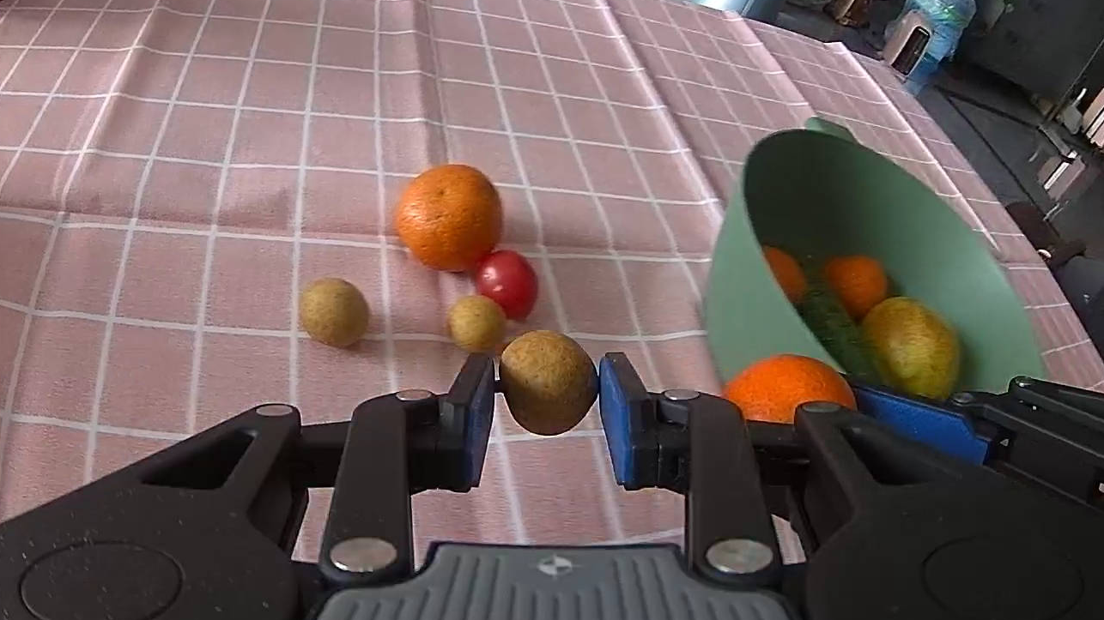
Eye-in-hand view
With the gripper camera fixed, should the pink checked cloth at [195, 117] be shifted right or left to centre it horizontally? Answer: Right
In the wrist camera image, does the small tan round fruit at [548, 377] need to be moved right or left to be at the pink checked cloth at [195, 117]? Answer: Left
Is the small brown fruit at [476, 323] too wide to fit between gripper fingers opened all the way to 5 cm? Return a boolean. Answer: False
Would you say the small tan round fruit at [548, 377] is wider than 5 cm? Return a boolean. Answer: False
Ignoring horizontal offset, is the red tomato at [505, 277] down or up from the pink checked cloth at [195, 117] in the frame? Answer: Down
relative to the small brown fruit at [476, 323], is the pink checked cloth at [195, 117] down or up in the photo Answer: Up
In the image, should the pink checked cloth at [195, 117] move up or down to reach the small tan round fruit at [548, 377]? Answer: Down
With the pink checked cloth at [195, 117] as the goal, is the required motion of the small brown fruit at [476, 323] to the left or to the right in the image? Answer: Left
